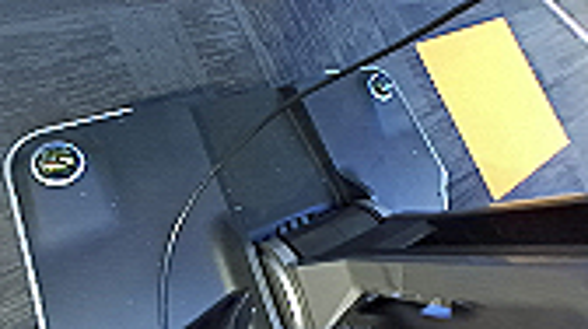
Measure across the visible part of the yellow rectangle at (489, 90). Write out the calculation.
Physical size ≈ 65.2 cm
Opposite edges: (460, 33), (531, 170)
Size in pixels = sqrt((531 - 460)^2 + (170 - 33)^2) = 154 px
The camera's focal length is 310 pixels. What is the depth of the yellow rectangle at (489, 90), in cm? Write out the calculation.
Depth = focal length * physical size / size in pixels = 310 * 65.2 / 154 = 131.2 cm
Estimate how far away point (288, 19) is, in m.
0.899
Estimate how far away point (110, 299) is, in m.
0.359
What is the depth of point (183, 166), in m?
0.436
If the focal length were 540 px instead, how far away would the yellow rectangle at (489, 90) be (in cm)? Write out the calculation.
Depth = focal length * physical size / size in pixels = 540 * 65.2 / 154 = 228.6 cm
